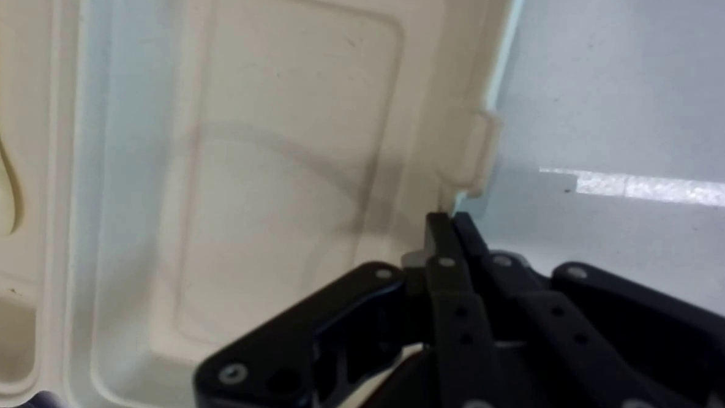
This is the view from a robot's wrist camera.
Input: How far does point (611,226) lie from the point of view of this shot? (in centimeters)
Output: I'd estimate 18.0 cm.
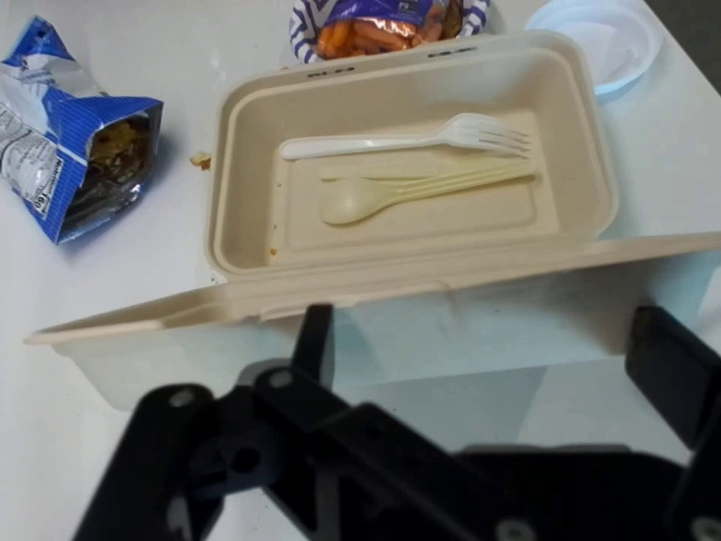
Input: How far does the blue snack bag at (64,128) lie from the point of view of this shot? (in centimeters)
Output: I'd estimate 40.1 cm.
